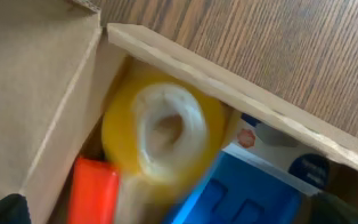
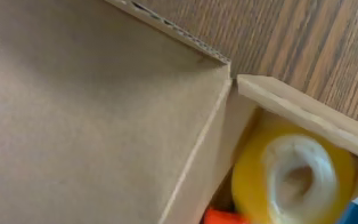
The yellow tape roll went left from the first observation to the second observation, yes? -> no
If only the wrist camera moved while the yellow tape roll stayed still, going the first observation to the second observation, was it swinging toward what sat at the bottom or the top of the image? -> the top
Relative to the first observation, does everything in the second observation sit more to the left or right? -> right
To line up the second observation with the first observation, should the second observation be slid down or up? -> up
